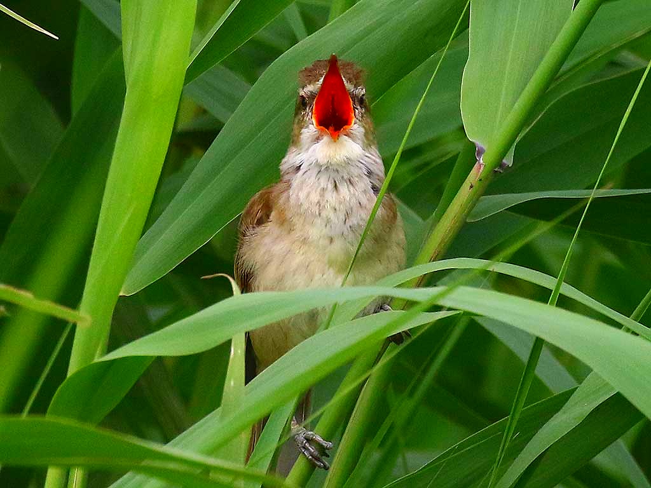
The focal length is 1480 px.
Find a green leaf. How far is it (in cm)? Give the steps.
Pixel: (234, 394)
Edge pixels: (234, 280), (234, 461)
Size in pixels = 461 - 280 = 181 px
Physical size ≈ 5.7 cm
Depth = focal length * physical size / size in pixels = 1480 * 5.7 / 181 = 46.6 cm
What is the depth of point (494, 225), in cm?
68.2
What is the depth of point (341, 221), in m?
0.668
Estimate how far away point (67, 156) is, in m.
0.618
